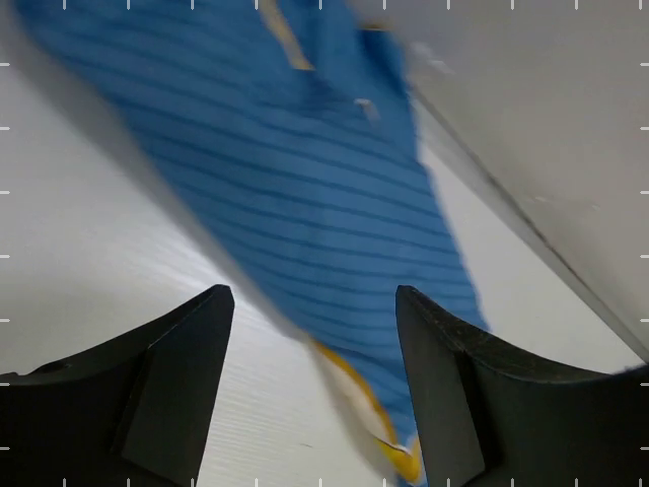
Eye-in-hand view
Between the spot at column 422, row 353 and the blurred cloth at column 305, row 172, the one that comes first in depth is the spot at column 422, row 353.
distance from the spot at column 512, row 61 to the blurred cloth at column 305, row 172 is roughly 18 centimetres
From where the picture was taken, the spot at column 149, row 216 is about 21 centimetres away.
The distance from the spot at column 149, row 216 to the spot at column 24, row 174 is 6 centimetres.
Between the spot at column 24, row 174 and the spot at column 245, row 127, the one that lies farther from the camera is the spot at column 245, row 127.
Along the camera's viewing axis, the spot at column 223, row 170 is 23 centimetres out.
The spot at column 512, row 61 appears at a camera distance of 30 centimetres.
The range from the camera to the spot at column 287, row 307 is 25 centimetres.
